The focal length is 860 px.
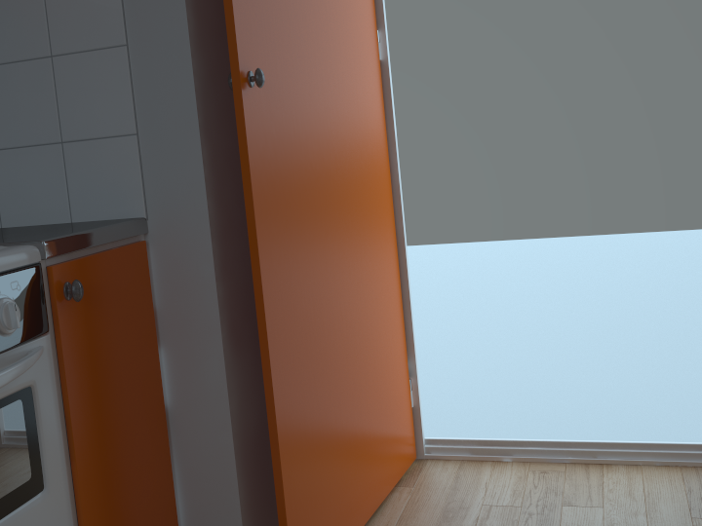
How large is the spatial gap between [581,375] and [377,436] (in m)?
5.14

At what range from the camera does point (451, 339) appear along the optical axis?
343 inches

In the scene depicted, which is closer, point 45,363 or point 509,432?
point 45,363

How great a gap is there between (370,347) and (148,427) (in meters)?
0.72

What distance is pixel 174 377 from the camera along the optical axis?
186 centimetres

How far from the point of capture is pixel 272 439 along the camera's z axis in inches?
70.8

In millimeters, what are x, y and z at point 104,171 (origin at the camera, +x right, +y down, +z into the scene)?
(-528, -195, 1817)

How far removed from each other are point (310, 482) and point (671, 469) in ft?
3.59

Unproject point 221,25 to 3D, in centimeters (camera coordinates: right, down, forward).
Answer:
(-29, -53, 188)

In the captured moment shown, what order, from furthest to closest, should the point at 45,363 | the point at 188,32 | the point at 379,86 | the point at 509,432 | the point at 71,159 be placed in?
the point at 509,432
the point at 379,86
the point at 71,159
the point at 188,32
the point at 45,363

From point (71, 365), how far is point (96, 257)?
0.21m

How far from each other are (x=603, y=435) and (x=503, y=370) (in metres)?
1.73

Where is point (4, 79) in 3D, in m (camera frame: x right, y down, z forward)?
(-0.77, -0.41, 1.85)

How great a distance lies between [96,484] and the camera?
5.24 feet

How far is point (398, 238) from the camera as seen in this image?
2.59 metres

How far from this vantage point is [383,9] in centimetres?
248

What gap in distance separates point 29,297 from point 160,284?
430 mm

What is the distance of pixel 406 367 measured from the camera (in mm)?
2596

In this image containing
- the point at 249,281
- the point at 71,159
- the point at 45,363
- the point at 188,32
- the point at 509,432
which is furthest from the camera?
the point at 509,432

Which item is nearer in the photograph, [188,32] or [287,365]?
[188,32]

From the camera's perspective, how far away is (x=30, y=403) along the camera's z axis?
4.68 feet

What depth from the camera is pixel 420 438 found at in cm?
267

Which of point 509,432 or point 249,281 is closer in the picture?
point 249,281
